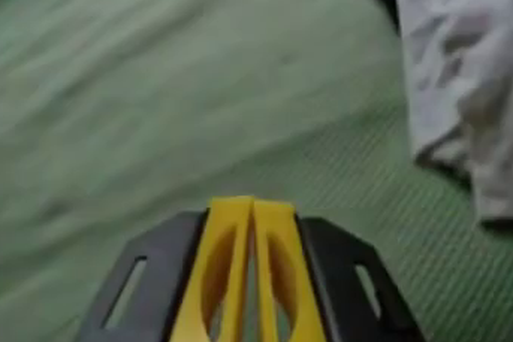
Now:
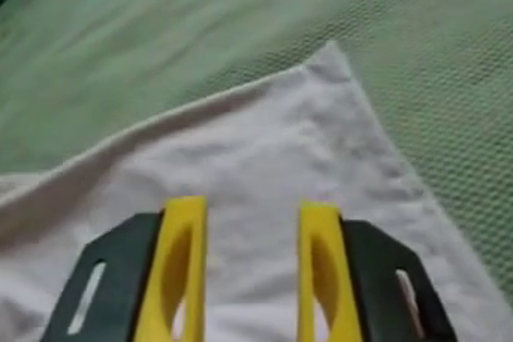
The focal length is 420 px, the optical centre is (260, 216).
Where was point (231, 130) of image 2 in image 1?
[141, 63]
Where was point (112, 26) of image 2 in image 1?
[22, 44]
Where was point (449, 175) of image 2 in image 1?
[307, 39]
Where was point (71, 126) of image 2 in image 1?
out of view
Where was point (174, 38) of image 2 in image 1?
[80, 35]
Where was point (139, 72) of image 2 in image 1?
[55, 59]
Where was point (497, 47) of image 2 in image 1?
out of view
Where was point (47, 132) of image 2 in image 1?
out of view
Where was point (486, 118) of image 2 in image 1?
[325, 11]
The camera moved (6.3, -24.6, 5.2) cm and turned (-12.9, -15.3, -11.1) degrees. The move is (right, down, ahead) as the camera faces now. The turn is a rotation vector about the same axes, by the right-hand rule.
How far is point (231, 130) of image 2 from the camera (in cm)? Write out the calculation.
In image 1: (141, 63)
Lens distortion: too large to triangulate
Depth ~ 43.7 cm
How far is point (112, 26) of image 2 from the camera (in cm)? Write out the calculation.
In image 1: (22, 44)
Lens distortion: too large to triangulate
Depth ~ 66.3 cm
